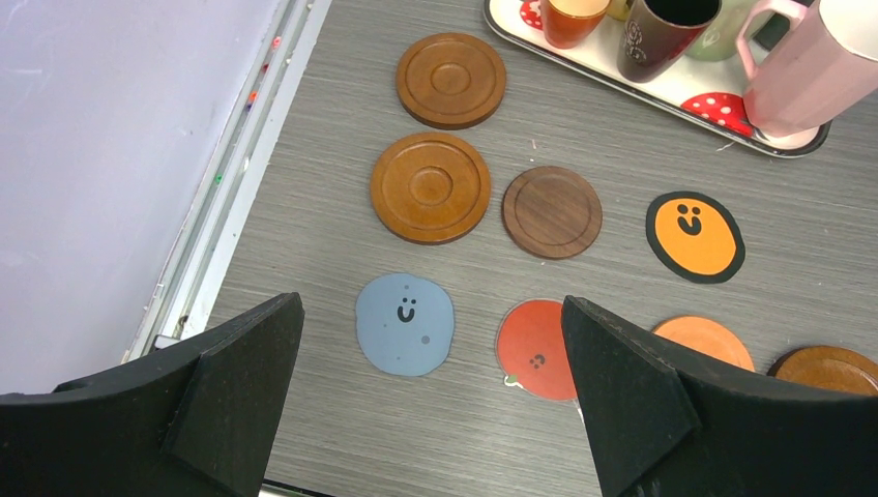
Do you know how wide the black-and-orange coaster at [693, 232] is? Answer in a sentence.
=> A grasp on the black-and-orange coaster at [693, 232] requires a jaw opening of about 8.5cm.
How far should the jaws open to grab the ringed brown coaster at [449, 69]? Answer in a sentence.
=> The estimated width of the ringed brown coaster at [449, 69] is 10.7cm.
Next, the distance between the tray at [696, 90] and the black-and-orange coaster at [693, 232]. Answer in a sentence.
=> Between the tray at [696, 90] and the black-and-orange coaster at [693, 232], the distance is 15.4cm.
